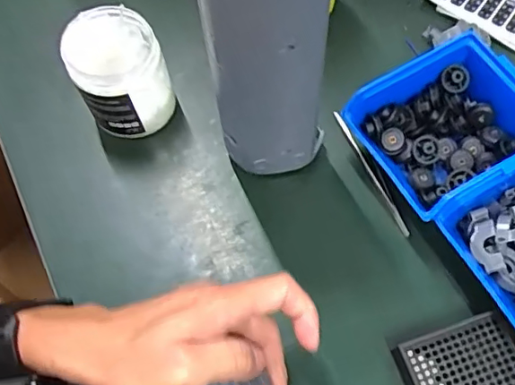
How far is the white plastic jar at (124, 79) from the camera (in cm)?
45.2
